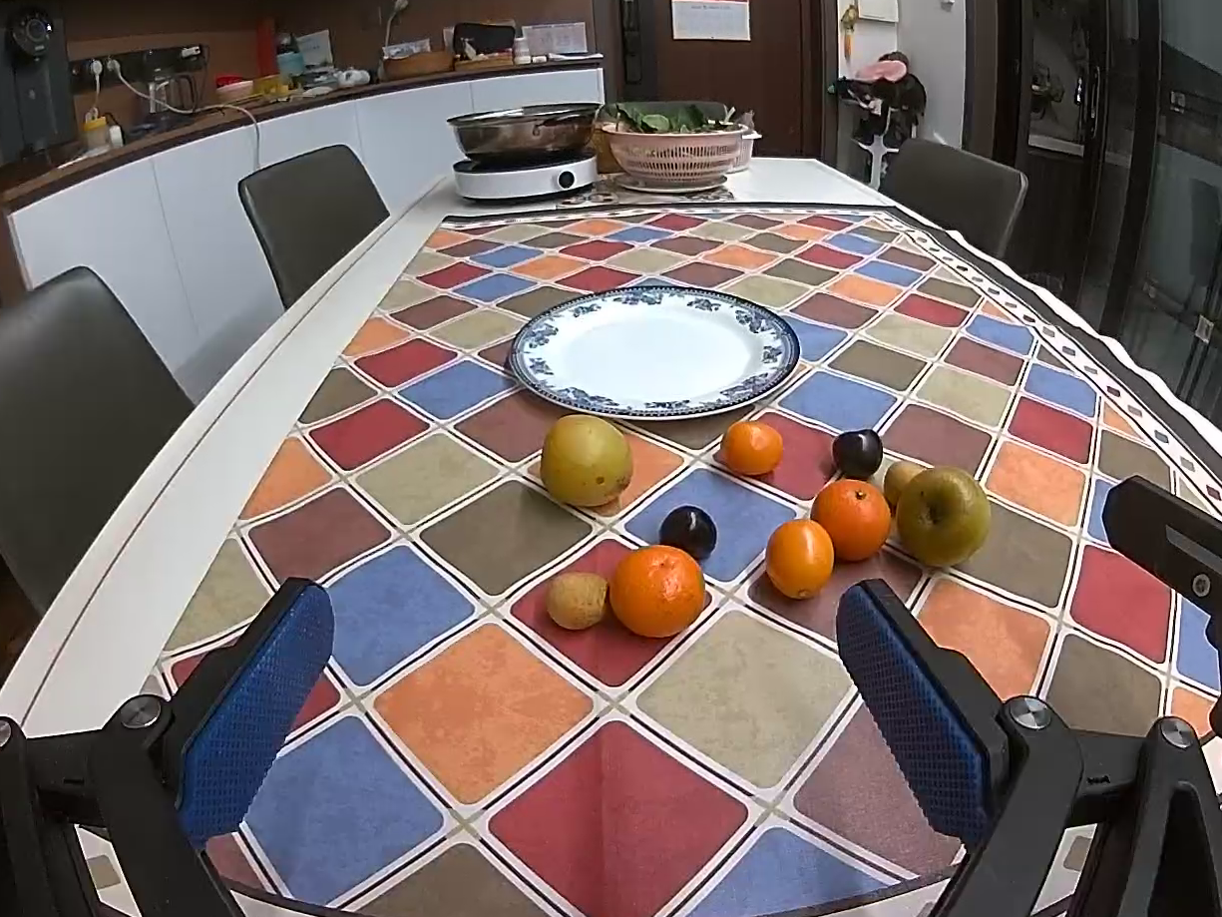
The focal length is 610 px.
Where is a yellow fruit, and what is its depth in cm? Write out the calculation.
Position in the image: (583, 454)
Endpoints: (542, 454), (631, 469)
Span in pixels = sqrt((631 - 542)^2 + (469 - 454)^2) = 90 px
Actual span ≈ 4.6 cm
Distance = focal length * actual span / span in pixels = 610 * 4.6 / 90 = 31.2 cm
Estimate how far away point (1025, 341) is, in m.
0.463
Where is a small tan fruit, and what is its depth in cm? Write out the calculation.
Position in the image: (578, 598)
Endpoints: (545, 601), (606, 601)
Span in pixels = 606 - 545 = 61 px
Actual span ≈ 2.6 cm
Distance = focal length * actual span / span in pixels = 610 * 2.6 / 61 = 26.0 cm
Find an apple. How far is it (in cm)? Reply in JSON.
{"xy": [943, 513], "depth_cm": 24.6}
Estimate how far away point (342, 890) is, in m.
0.152
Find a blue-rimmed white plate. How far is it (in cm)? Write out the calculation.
Position in the image: (638, 350)
Endpoints: (511, 352), (799, 352)
Span in pixels = 799 - 511 = 288 px
Actual span ≈ 21.6 cm
Distance = focal length * actual span / span in pixels = 610 * 21.6 / 288 = 45.8 cm
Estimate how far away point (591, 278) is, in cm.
62.7
